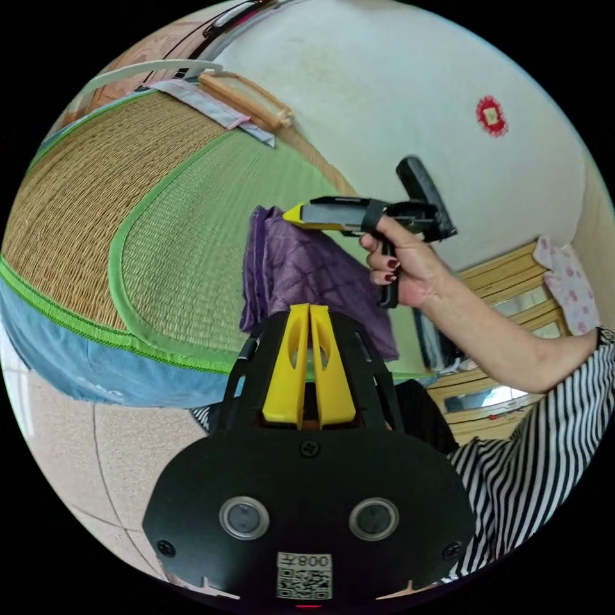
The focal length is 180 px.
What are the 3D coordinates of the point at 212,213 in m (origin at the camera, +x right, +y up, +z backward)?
(-0.125, 0.125, -0.186)

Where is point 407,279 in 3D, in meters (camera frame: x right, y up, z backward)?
(0.106, 0.037, -0.183)

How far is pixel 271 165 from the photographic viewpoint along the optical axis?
32.8 centimetres

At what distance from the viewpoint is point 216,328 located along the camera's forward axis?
6.15 inches

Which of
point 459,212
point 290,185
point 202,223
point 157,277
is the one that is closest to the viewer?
point 157,277

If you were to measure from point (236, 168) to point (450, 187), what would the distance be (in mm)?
1149

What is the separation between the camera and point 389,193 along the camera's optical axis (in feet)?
2.709

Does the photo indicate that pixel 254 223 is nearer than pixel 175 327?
No

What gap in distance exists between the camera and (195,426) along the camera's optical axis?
47.0cm

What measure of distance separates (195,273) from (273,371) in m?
0.141

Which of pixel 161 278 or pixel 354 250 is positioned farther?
pixel 354 250

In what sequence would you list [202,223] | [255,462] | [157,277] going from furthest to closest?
[202,223]
[157,277]
[255,462]

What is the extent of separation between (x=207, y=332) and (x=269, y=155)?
17.45 inches

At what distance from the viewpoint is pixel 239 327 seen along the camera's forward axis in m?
0.175

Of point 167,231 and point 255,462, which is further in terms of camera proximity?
point 167,231

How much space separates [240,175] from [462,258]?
1.819 m

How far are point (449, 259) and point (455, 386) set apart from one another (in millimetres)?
1156

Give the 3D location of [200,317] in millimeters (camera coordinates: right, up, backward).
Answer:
(-102, -4, -147)

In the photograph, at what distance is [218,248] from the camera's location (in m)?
0.182

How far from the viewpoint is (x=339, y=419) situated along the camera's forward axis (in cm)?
6.1

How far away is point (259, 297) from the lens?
18.8cm

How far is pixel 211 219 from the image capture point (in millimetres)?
183

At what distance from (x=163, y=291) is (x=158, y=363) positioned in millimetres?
62
